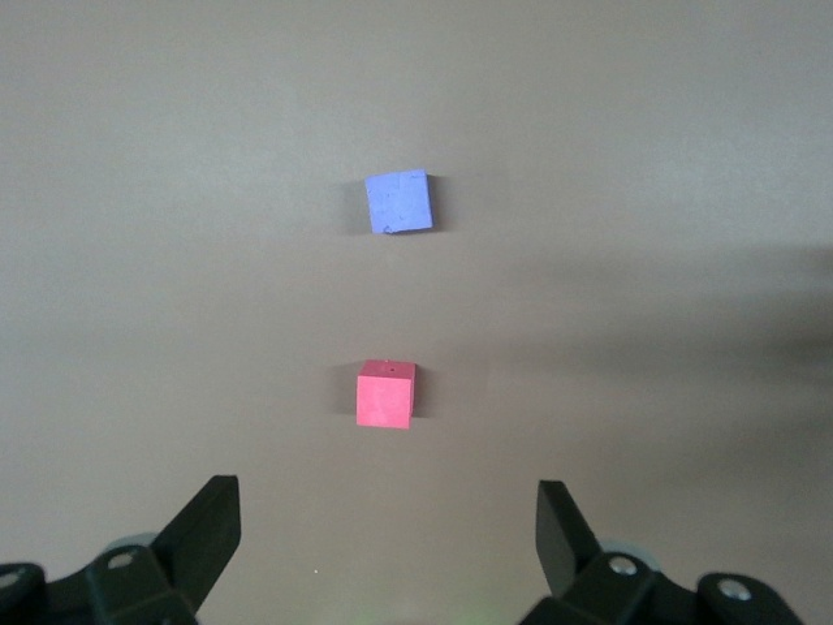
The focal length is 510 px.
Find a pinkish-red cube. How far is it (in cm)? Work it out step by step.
Position in the image: (385, 392)
Endpoints: (383, 428), (387, 360)
Size in pixels = √((387 - 383)² + (428 - 360)²) = 68 px
True size ≈ 7.9 cm
Distance from the camera = focal length · true size / size in pixels = 510 · 7.9 / 68 = 59.2 cm
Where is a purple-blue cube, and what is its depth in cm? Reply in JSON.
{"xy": [398, 203], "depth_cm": 51.6}
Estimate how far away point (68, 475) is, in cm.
66.8
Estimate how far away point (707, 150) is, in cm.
54.2
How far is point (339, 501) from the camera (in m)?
0.653
